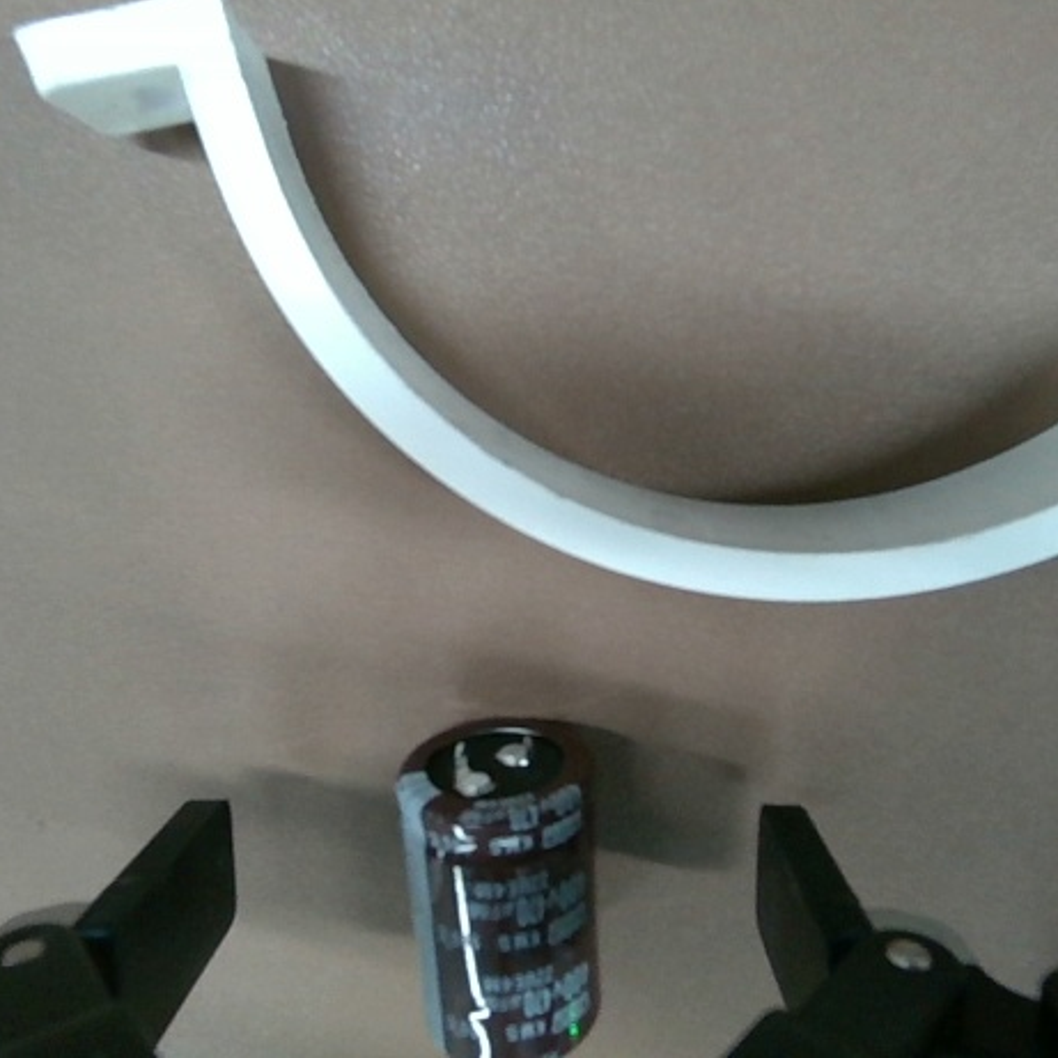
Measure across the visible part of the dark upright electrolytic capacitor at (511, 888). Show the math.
Real size ≈ 2.9 cm
Edge pixels: (410, 891), (595, 886)
Size in pixels = sqrt((595 - 410)^2 + (891 - 886)^2) = 185 px
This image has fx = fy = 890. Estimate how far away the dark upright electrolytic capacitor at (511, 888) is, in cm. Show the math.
Distance = focal length * real size / size in pixels = 890 * 2.9 / 185 = 14.0 cm
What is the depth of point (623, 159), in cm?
12.7
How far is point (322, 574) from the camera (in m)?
0.146
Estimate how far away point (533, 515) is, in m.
0.117
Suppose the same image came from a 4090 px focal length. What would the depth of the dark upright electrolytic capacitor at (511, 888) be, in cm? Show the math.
Distance = focal length * real size / size in pixels = 4090 * 2.9 / 185 = 64.1 cm
